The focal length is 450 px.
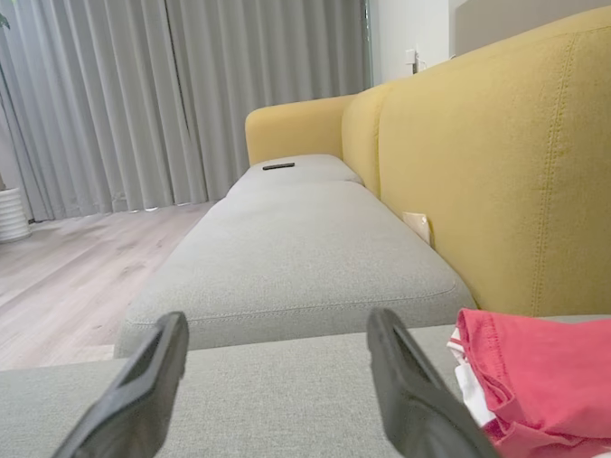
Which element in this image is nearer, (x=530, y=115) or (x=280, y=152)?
(x=530, y=115)

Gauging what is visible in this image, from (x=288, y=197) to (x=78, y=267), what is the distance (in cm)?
149.7

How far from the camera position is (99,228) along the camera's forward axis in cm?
327.1

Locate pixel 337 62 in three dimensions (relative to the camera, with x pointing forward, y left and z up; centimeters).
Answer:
(368.7, -24.1, 128.0)

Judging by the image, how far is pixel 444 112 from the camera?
2.883ft

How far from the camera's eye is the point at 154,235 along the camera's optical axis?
9.188ft

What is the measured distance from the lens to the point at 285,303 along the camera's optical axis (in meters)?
0.647

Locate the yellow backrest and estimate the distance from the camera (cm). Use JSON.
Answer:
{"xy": [578, 163], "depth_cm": 53.8}

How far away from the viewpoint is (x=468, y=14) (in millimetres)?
1620

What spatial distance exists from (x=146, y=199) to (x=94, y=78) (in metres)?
1.034

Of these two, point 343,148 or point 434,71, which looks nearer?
point 434,71

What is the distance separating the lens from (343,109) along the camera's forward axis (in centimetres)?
283.6

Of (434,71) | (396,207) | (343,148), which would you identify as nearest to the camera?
(434,71)

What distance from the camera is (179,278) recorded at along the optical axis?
29.40 inches

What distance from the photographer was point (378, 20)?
3.179m

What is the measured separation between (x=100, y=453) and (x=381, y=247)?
74.9 centimetres

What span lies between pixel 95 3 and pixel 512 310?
394.0 centimetres

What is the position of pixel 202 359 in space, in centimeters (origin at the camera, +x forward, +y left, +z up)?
(43.2, 10.4, -13.2)
